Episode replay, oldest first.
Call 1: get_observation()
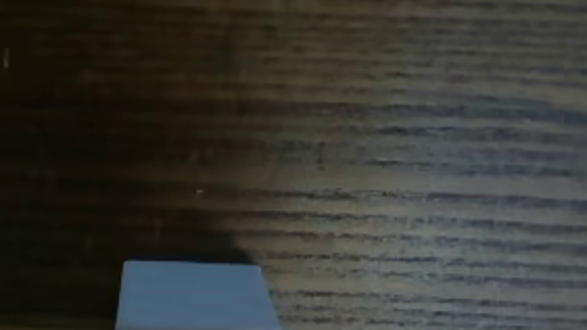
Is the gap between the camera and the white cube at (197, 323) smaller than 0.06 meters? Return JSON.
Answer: {"value": false}
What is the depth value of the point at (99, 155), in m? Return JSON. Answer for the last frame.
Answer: {"value_m": 0.118}
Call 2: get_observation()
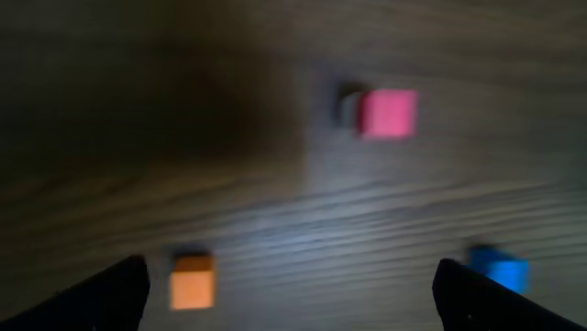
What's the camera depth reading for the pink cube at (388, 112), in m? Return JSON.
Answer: {"value_m": 0.181}
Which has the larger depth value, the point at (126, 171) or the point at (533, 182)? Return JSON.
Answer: {"value": "point at (533, 182)"}
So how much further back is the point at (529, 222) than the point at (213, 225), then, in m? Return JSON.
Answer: {"value_m": 0.038}
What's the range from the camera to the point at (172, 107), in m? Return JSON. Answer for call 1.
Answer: {"value_m": 0.119}
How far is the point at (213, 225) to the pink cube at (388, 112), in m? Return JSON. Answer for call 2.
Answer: {"value_m": 0.144}
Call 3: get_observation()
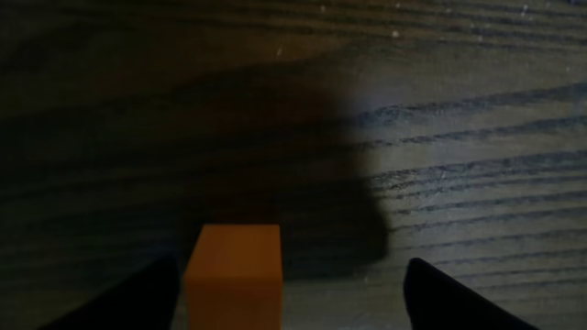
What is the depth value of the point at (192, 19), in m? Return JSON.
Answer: {"value_m": 0.079}
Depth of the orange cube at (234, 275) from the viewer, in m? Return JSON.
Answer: {"value_m": 0.075}
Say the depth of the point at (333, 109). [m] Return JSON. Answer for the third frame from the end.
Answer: {"value_m": 0.124}
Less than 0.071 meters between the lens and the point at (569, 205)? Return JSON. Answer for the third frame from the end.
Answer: {"value": false}
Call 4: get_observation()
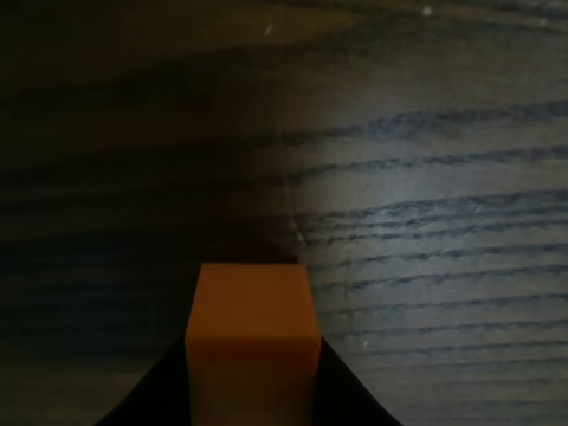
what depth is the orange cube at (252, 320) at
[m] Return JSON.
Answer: {"value_m": 0.078}
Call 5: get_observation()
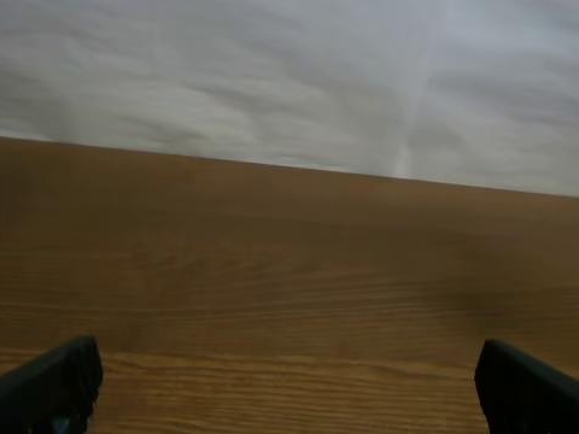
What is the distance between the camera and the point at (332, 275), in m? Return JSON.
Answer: {"value_m": 0.415}
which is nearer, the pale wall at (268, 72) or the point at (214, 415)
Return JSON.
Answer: {"value": "point at (214, 415)"}
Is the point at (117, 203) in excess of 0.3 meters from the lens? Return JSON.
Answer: {"value": true}
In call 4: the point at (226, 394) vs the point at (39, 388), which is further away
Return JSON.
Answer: {"value": "point at (39, 388)"}
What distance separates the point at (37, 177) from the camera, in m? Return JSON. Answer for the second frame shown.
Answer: {"value_m": 0.198}
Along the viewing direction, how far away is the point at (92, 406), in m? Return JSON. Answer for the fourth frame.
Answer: {"value_m": 0.104}
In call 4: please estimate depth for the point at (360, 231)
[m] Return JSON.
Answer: {"value_m": 0.096}
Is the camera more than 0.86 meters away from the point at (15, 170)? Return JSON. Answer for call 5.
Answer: {"value": false}
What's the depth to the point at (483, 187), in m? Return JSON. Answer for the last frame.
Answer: {"value_m": 0.696}
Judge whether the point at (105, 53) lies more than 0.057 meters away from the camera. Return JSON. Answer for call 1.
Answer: {"value": true}
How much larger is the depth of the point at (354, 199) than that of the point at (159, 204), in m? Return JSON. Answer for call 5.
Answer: {"value_m": 0.093}
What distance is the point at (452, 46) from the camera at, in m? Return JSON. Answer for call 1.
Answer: {"value_m": 0.126}
